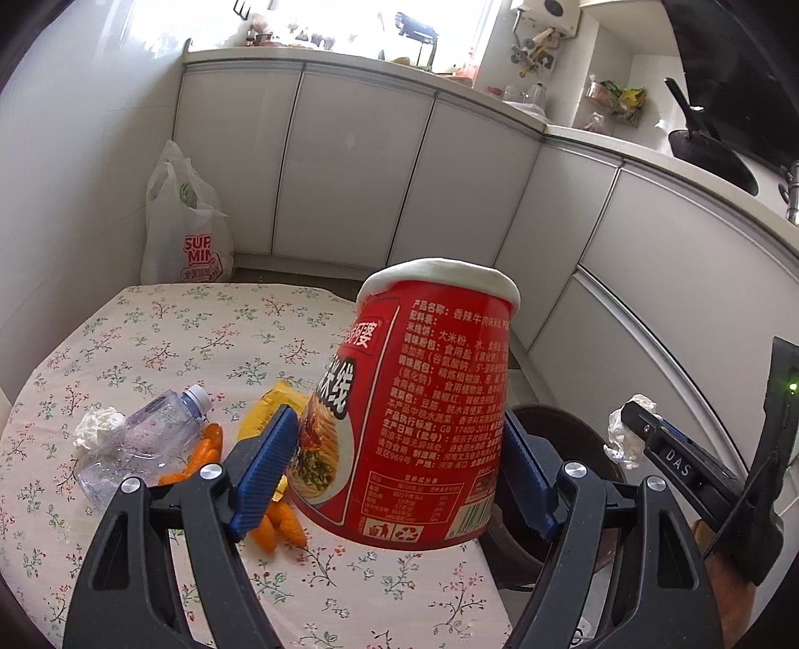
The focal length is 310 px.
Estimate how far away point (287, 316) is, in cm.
47.7
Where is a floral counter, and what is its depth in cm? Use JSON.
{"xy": [150, 345], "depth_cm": 34.0}
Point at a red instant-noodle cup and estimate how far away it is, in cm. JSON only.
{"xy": [420, 405], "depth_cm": 8.2}
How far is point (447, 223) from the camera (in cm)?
101.0
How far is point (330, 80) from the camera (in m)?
0.658
